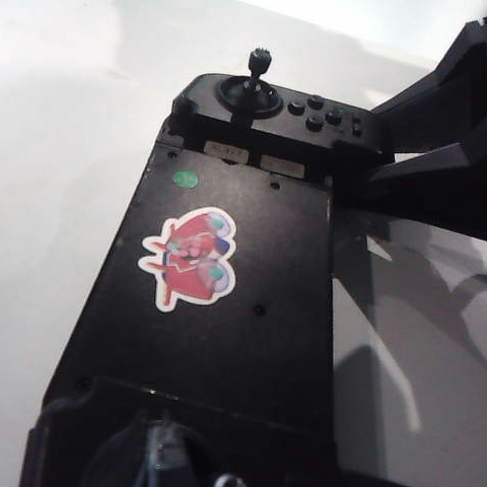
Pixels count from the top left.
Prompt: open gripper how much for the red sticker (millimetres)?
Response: 34

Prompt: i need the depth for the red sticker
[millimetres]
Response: 160

